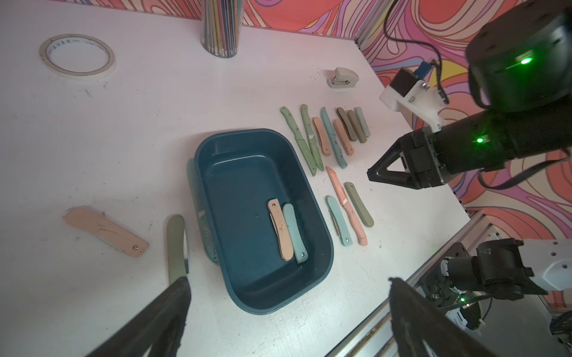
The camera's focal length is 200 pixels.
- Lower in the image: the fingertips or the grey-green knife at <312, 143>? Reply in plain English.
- In the image, the fingertips appear lower than the grey-green knife at <312, 143>.
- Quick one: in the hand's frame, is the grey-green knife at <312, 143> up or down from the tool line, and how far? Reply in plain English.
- It's 0.054 m down in the gripper's frame.
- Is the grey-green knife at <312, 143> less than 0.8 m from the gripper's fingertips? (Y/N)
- Y
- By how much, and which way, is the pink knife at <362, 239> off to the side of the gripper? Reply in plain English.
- About 0.149 m to the right.
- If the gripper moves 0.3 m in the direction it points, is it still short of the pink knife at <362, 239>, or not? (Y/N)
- N
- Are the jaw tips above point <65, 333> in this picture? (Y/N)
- Y.
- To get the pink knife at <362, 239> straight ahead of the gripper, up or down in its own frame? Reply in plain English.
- Move the gripper down.
